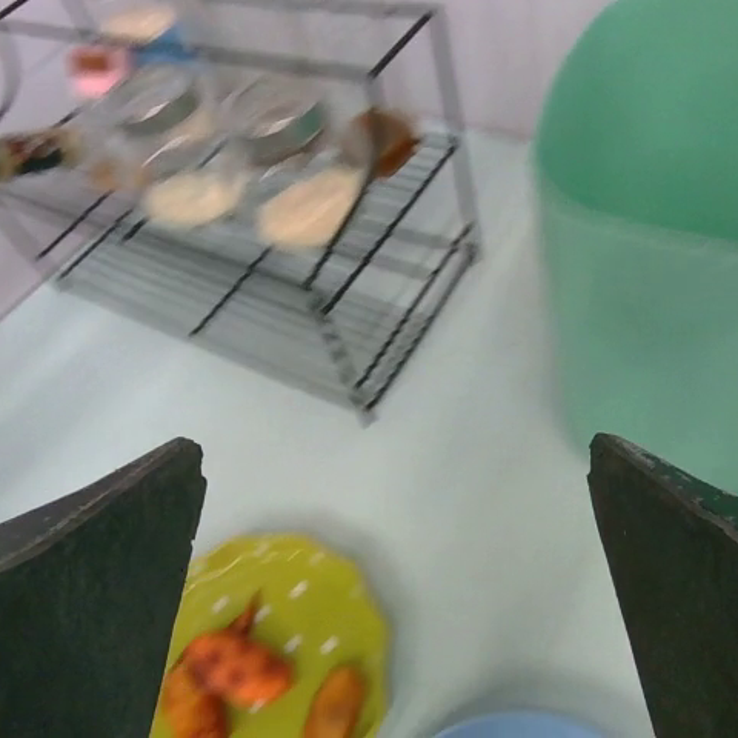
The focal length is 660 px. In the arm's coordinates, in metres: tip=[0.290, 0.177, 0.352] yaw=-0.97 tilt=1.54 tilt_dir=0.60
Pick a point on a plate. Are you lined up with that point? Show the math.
Plate: at (322, 626)
Where the gripper would land if it went straight down: (506, 720)
Gap right in the image ≈ -0.120 m
Gap up in the image ≈ 0.062 m
Image right, in the arm's axes = (cos(yaw), sin(yaw)) = (cos(-0.97), sin(-0.97)) = (0.565, -0.825)
Image up, in the arm's axes = (-sin(yaw), cos(yaw)) = (0.825, 0.565)
Move = gap right * image right + gap up * image up = -0.120 * (0.565, -0.825) + 0.062 * (0.825, 0.565) = (-0.017, 0.134) m
Target = tip + move = (0.290, 0.177) + (-0.017, 0.134) = (0.273, 0.311) m
Length of the move = sqrt((-0.017)^2 + 0.134^2) = 0.135 m
Lined up (within 0.02 m)? 0.135 >= 0.02, so no
